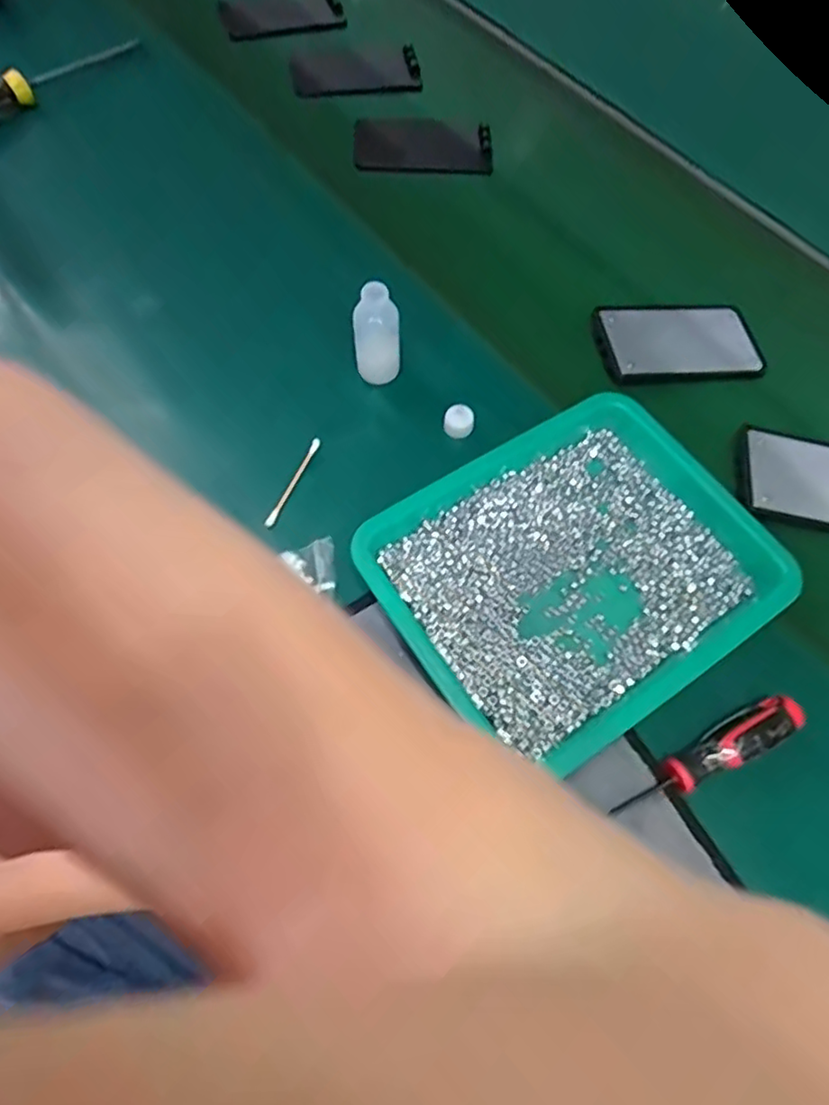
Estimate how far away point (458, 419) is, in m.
0.43
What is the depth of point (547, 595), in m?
0.38
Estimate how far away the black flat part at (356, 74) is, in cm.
63.9
